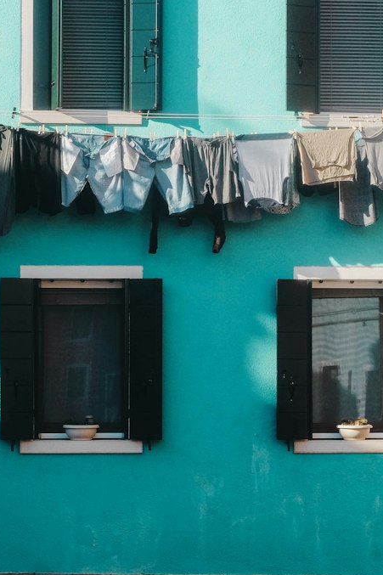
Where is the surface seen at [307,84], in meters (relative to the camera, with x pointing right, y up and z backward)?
(1.13, 1.97, -11.25)

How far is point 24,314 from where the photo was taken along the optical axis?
35.6 ft

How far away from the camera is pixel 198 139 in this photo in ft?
35.4

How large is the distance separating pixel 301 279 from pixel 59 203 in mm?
2411

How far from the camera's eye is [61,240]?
1105cm

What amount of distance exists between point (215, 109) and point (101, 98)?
3.64 ft

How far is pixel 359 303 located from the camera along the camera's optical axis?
11417 millimetres

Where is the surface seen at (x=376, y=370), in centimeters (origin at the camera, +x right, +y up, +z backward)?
(184, -83, -1139)

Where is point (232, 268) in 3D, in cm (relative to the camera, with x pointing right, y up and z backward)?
(39, 18, -1113)

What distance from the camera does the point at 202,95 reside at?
11179mm

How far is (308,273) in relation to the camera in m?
11.1

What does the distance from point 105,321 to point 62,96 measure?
7.24ft

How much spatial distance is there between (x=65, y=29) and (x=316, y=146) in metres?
2.70

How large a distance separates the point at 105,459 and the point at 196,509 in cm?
99

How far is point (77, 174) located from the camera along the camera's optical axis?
10.7 meters

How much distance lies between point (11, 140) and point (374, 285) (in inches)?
148

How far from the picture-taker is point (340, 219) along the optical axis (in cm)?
1115

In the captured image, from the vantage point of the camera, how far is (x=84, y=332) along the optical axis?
1126 cm
